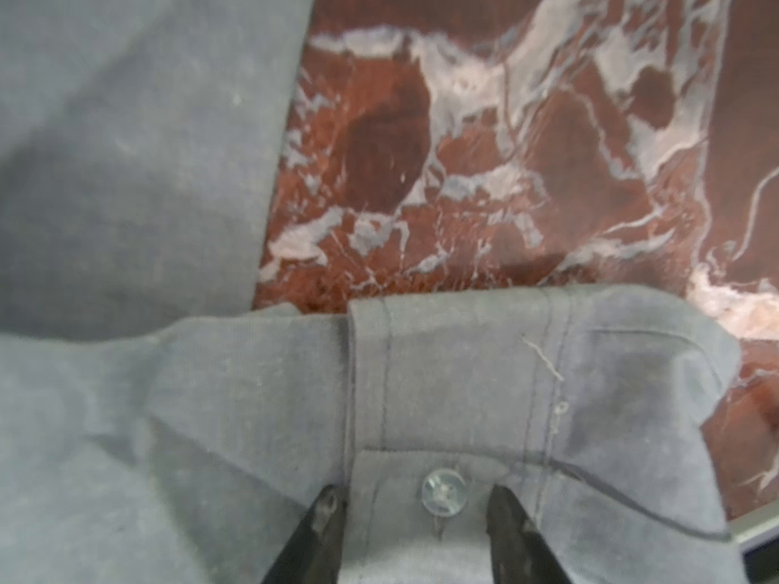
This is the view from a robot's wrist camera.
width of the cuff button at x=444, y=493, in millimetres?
12 millimetres
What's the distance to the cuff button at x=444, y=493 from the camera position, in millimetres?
92 millimetres
